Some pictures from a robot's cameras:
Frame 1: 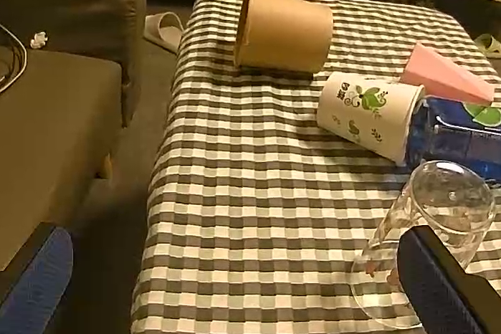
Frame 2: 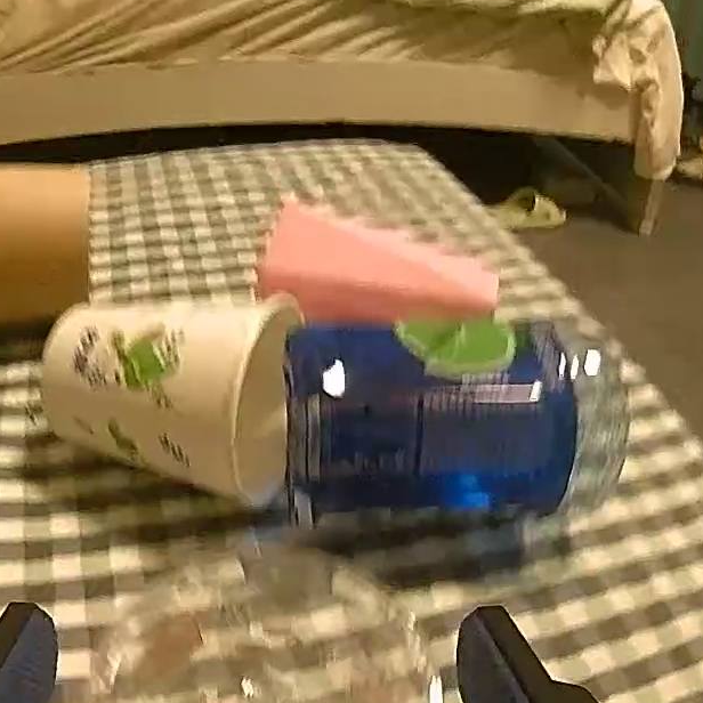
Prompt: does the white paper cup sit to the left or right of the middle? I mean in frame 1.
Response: right

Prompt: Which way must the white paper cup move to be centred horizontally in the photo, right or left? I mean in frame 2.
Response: right

